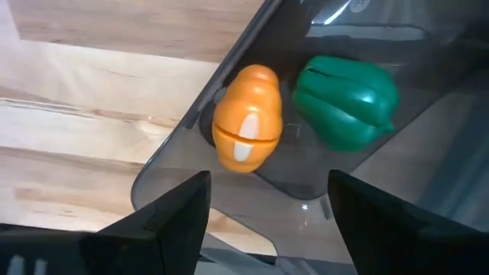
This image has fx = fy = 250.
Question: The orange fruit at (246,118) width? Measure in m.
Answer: 0.040 metres

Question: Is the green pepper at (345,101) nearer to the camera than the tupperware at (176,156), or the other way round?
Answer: the green pepper

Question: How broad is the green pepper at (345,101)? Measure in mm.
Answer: 52 millimetres

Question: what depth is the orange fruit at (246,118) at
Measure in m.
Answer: 0.141 metres

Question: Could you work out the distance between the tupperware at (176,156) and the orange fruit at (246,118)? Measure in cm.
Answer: 8.5 centimetres

